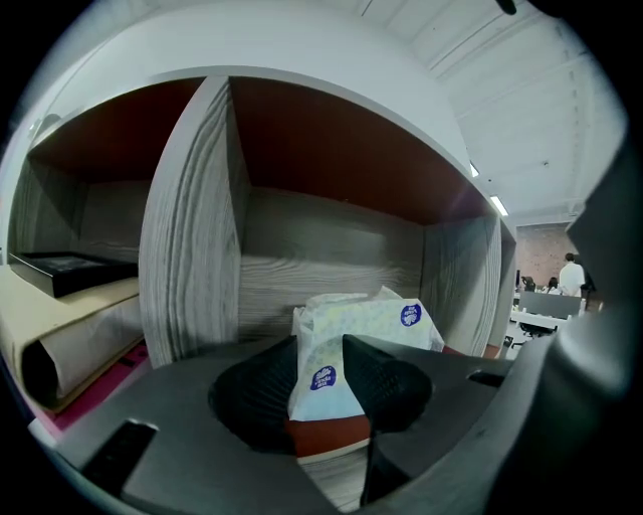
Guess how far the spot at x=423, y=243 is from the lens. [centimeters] 25.5 cm.
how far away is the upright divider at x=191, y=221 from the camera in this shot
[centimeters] 5.2 cm.
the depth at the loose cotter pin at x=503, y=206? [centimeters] I don't see the loose cotter pin anywhere in the frame.
